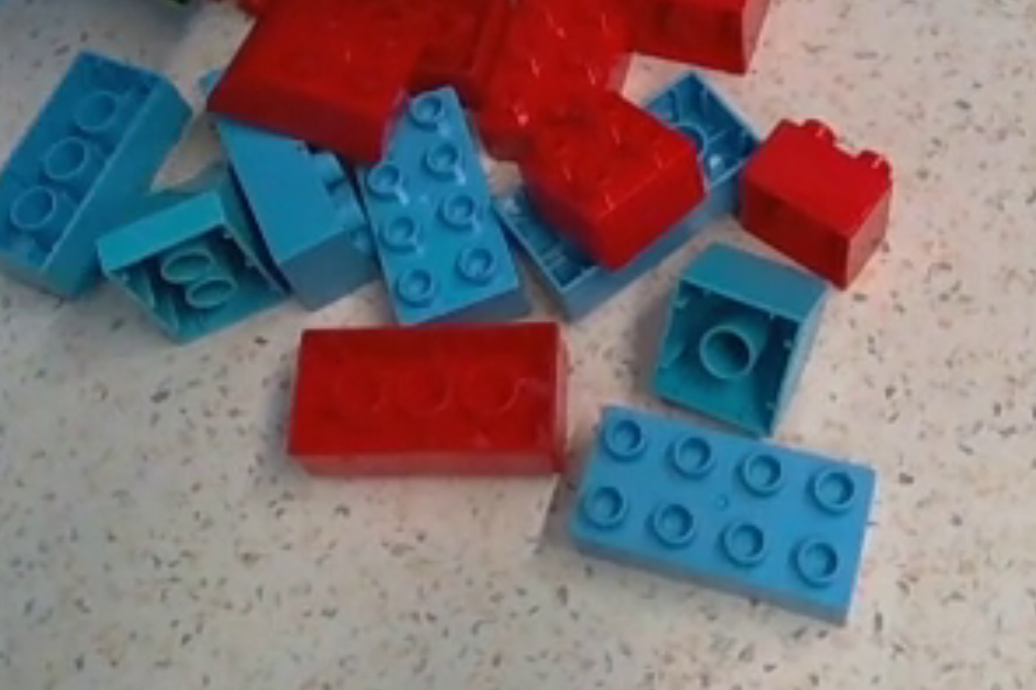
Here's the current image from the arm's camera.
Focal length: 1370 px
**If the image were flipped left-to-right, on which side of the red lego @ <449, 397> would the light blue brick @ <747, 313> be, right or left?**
left

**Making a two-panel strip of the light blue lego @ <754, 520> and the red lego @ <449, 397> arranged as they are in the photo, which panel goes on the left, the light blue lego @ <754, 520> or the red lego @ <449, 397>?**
the red lego

